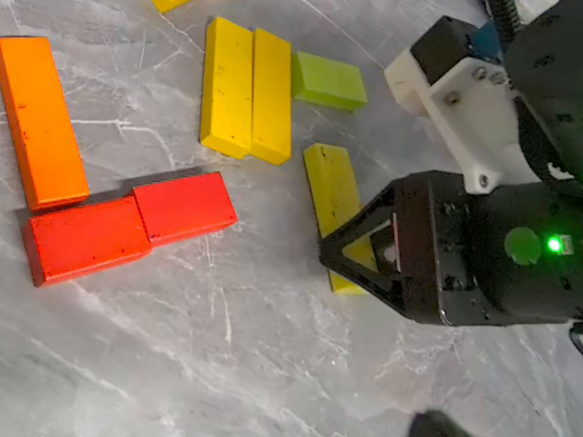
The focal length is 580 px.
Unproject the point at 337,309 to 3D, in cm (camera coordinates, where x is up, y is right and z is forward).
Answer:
(-4.9, 2.2, 38.3)

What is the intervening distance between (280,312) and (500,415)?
0.572 ft

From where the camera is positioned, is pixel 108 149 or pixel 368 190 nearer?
pixel 108 149

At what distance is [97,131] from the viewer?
30.8 centimetres

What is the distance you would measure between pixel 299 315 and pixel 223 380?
66mm

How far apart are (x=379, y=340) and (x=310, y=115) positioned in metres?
0.145

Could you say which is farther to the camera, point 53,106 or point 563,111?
point 53,106

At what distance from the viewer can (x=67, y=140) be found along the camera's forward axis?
279 mm

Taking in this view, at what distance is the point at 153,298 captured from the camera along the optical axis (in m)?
0.302

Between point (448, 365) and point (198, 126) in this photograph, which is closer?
point (198, 126)

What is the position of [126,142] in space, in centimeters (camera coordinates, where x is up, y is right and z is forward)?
(4.0, -9.5, 32.0)

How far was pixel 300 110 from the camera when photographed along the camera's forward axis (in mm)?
425

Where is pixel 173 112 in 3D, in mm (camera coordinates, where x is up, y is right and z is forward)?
(61, -73, 351)

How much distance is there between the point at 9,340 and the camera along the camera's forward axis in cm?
24.8

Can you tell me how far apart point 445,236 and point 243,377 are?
0.121 m

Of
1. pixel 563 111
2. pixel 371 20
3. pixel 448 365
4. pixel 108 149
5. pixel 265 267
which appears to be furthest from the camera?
pixel 371 20

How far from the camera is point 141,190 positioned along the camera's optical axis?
11.76 inches

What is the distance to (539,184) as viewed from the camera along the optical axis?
0.279 m

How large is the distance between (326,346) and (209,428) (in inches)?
3.63

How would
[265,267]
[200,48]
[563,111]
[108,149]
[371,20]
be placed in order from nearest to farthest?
[563,111] < [108,149] < [265,267] < [200,48] < [371,20]

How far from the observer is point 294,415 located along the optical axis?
1.109 ft

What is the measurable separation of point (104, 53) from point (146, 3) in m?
0.056

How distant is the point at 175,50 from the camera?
0.367 m
